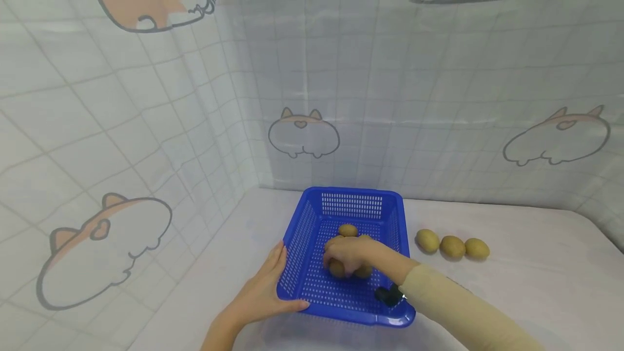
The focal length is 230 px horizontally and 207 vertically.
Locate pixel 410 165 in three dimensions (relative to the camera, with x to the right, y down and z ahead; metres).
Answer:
(0.250, -0.032, 0.628)

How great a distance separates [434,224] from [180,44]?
743mm

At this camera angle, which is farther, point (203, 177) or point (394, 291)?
point (203, 177)

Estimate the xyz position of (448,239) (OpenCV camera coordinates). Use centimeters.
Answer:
(30.7, 17.1, 54.5)

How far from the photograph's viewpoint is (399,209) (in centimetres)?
55.2

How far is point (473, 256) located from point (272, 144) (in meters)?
0.604

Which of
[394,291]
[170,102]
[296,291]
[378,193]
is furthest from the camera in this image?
[378,193]

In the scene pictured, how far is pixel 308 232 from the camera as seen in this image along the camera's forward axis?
604 millimetres

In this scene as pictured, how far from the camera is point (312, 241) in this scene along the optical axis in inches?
23.74

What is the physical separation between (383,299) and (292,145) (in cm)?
47.5

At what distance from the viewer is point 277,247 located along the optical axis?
0.479 metres

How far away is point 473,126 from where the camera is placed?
528 millimetres

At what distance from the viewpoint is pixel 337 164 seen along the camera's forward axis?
68.6 centimetres

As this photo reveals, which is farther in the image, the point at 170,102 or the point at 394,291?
the point at 170,102

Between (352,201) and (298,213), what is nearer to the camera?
(298,213)

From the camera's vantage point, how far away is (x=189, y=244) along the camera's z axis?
0.548 meters

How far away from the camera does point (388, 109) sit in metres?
0.538

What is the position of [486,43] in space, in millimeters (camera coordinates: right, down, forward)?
(307, -270, 418)

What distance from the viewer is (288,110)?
591 mm

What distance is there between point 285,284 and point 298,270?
0.193 ft

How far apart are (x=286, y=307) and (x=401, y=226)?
29.4cm

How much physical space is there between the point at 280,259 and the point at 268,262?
23 mm

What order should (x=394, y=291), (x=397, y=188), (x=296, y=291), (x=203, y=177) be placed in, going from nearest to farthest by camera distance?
(x=394, y=291) → (x=296, y=291) → (x=203, y=177) → (x=397, y=188)
